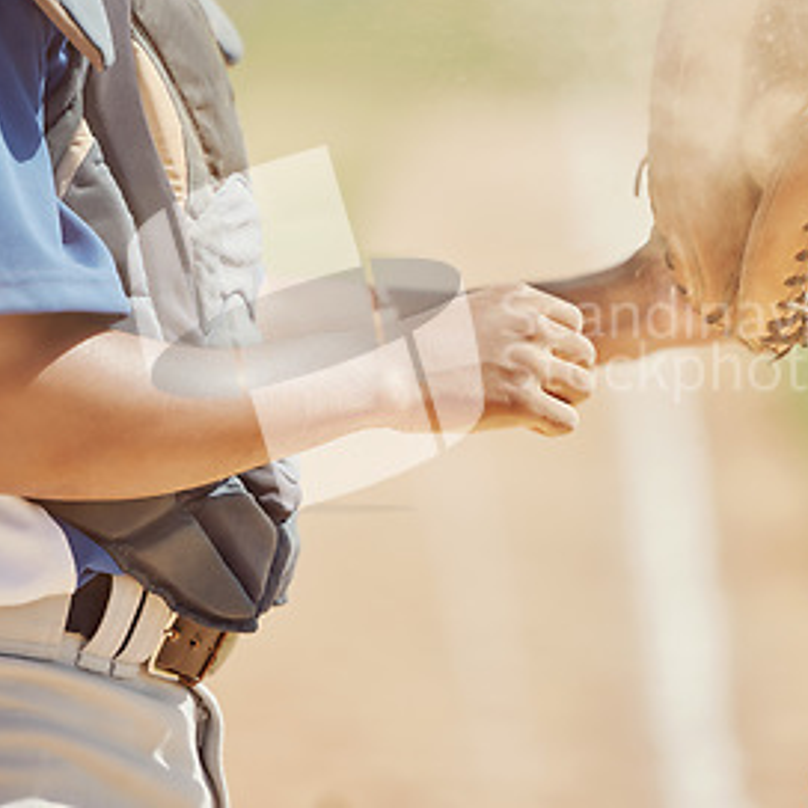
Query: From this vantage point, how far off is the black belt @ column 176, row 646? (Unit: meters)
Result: approximately 1.462 meters
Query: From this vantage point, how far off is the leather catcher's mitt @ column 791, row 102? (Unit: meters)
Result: approximately 1.675 meters
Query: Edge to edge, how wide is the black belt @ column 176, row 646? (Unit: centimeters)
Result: approximately 3.4 centimeters
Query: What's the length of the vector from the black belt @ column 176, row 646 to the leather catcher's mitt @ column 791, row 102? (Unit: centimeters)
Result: approximately 55.5 centimeters
